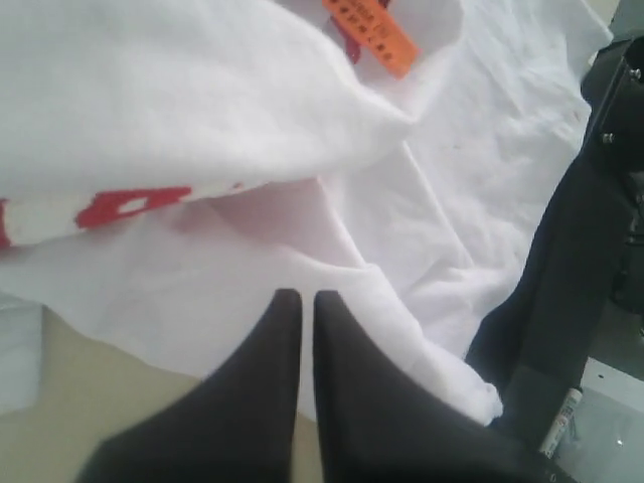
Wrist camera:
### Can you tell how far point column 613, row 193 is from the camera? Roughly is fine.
roughly 40 cm

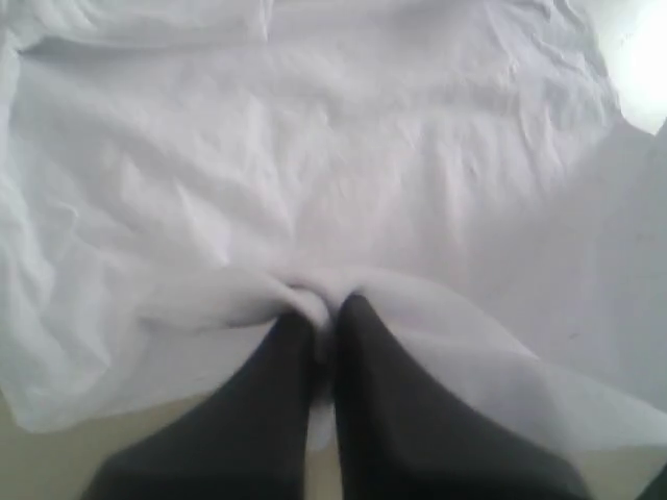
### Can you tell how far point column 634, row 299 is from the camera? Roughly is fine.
roughly 37 cm

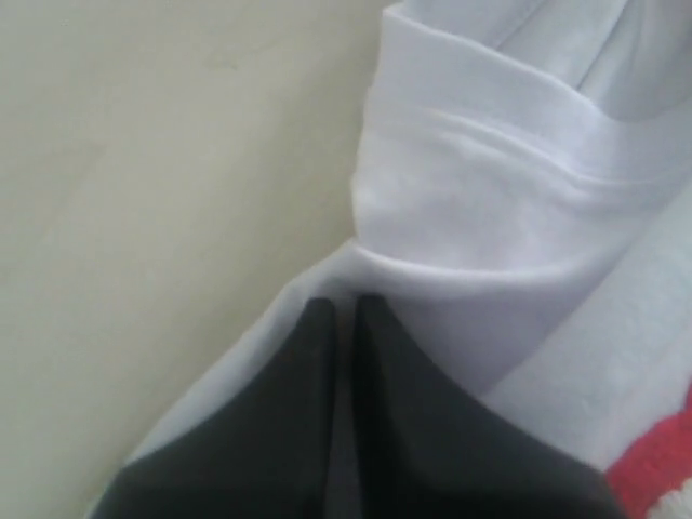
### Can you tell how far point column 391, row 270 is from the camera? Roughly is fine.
roughly 13 cm

